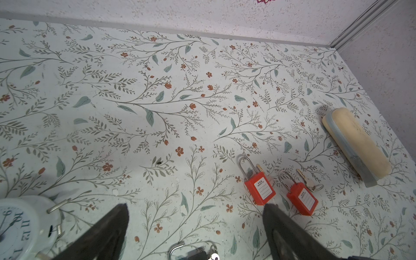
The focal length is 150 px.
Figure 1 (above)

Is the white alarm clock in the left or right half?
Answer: Left.
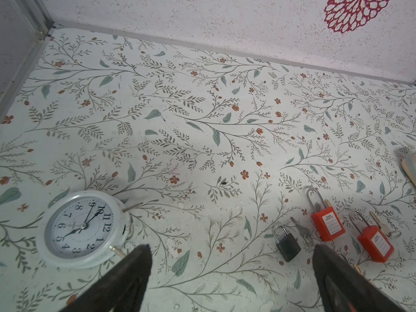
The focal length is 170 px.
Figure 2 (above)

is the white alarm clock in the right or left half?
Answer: Left.
